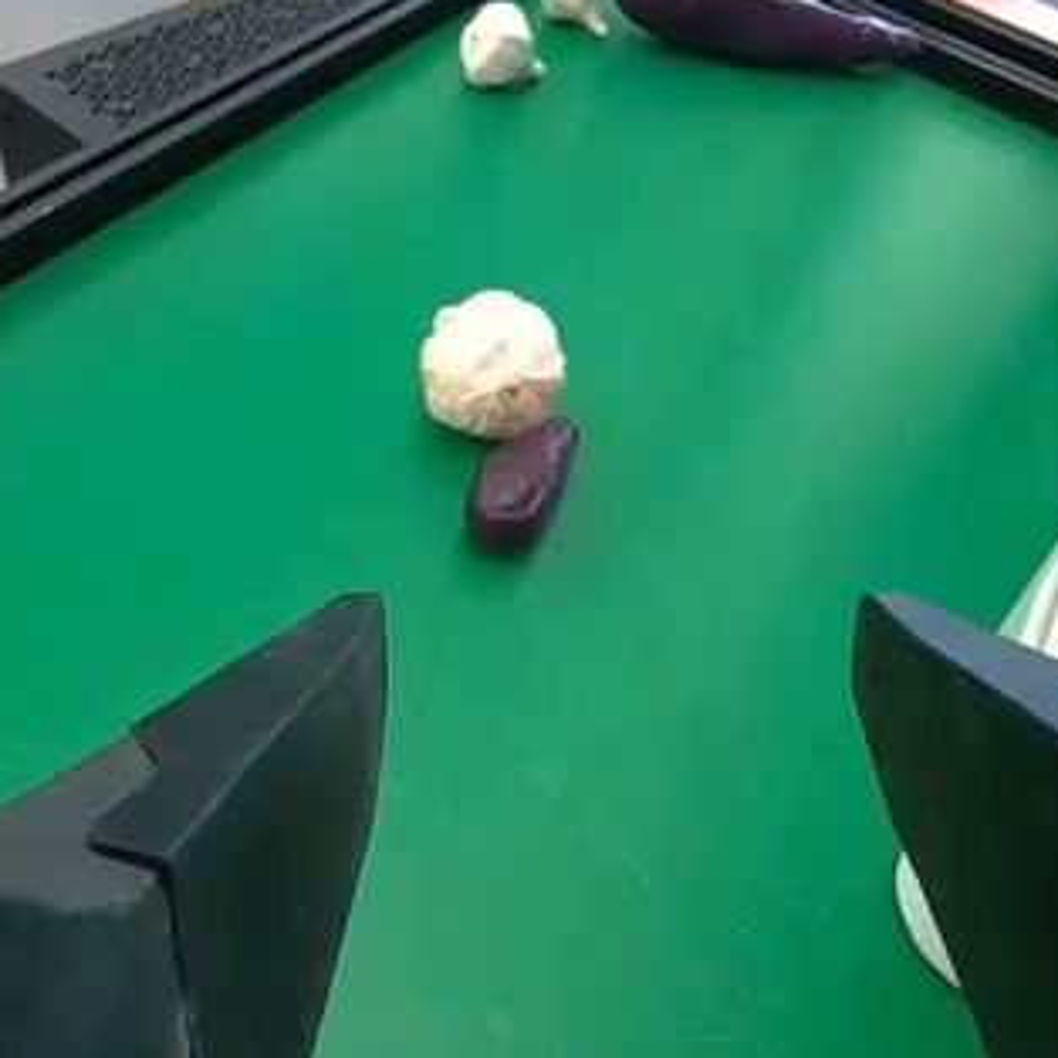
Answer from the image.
3 centimetres wide hole, the whitish garlic bulb @ column 495, row 363 pass or not Answer: No
Of the small dark purple vegetable @ column 704, row 8 and the whitish garlic bulb @ column 495, row 363, which one is farther from the camera? Answer: The small dark purple vegetable
